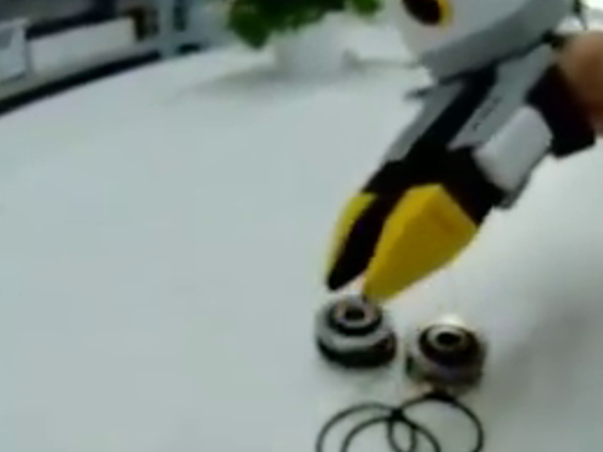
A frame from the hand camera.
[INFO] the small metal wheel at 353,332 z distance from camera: 9.8 inches
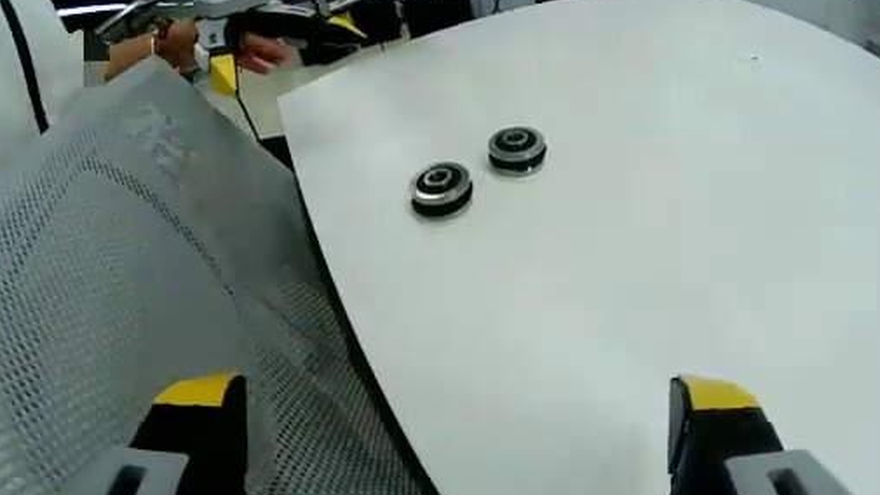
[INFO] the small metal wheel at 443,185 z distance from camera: 9.9 inches
